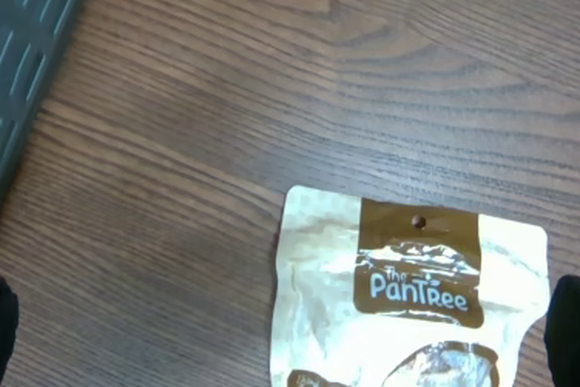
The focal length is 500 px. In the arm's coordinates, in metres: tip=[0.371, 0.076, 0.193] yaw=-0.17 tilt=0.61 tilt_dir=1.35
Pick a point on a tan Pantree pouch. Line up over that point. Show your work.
Tan Pantree pouch: pixel (414, 298)
Spot straight below the gripper: (256, 236)
Offset right in the image ≈ 0.087 m
Offset up in the image ≈ -0.032 m
Image right, in the arm's axes = (cos(yaw), sin(yaw)) = (cos(-0.17), sin(-0.17)) = (0.986, -0.169)
Image up, in the arm's axes = (-sin(yaw), cos(yaw)) = (0.169, 0.986)
Move = offset right × image right + offset up × image up = 0.087 × (0.986, -0.169) + (-0.032) × (0.169, 0.986) = (0.080, -0.046) m
New position = tip + move = (0.371, 0.076) + (0.080, -0.046) = (0.451, 0.030) m
Length of the move = √(0.080² + (-0.046)²) = 0.092 m
Lined up already (within 0.02 m)? 0.092 ≥ 0.02, so no
